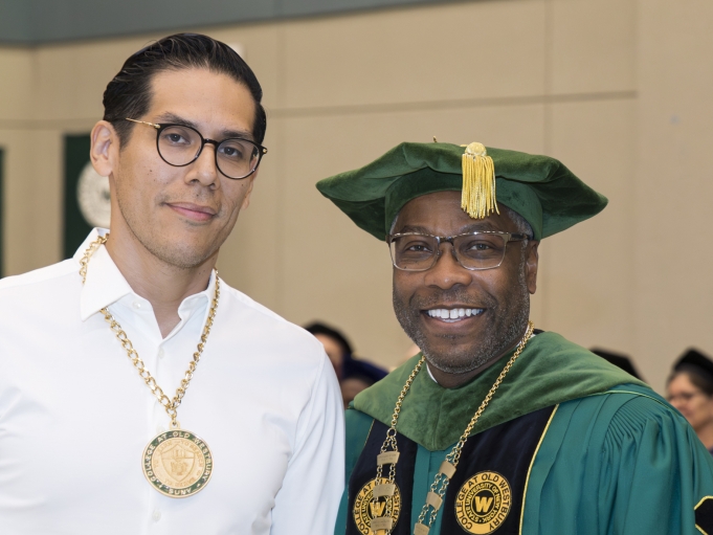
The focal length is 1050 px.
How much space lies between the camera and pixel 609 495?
214cm

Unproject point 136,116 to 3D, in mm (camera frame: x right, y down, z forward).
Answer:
(-476, -326, 2251)

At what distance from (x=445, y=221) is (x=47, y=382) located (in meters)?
0.95

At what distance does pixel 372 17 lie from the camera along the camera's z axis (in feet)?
23.8

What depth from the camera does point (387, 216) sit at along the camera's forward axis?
2.56 meters

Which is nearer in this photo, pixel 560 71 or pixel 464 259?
pixel 464 259

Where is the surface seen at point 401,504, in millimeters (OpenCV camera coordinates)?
(102, 539, 2390)

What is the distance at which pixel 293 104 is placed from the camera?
769 cm

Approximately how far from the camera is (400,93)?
7.17 m

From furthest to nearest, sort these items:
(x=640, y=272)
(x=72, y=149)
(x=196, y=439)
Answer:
(x=72, y=149) → (x=640, y=272) → (x=196, y=439)

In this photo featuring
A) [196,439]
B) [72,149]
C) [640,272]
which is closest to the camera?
[196,439]

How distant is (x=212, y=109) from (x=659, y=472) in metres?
1.18

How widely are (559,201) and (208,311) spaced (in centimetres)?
87

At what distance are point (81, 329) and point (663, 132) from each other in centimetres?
461

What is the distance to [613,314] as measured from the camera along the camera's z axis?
642 cm

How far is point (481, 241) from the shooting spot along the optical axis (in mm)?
2402

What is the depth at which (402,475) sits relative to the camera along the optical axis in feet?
7.95

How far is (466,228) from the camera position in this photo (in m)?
2.39

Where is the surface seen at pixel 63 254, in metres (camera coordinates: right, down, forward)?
(-2.36, -0.10, 8.35)

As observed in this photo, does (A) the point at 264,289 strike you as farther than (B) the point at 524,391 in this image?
Yes

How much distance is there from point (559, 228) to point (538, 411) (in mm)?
544

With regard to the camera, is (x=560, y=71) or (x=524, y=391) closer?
(x=524, y=391)

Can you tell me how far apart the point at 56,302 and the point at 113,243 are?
0.19 m
